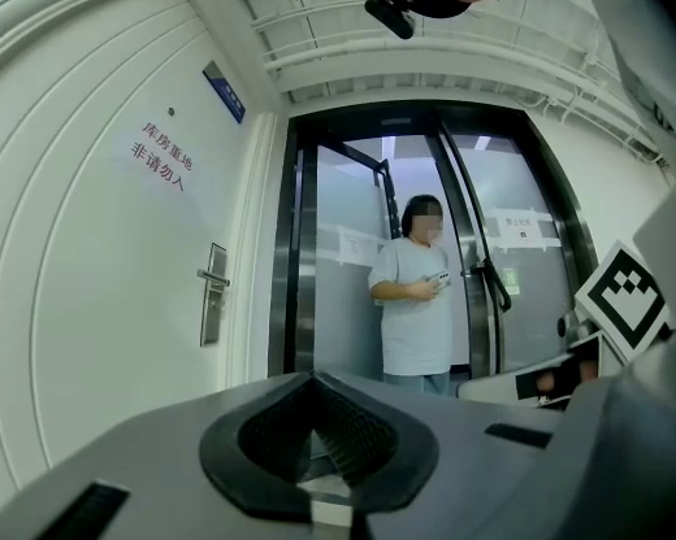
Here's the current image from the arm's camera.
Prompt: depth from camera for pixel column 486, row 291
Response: About 86.0 cm

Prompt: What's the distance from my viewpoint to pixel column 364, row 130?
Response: About 129.1 cm

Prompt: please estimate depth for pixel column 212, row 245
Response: About 56.0 cm

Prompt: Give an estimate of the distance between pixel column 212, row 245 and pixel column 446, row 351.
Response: About 112.0 cm

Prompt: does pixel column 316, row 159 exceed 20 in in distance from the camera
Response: Yep

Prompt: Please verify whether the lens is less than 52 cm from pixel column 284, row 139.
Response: Nope

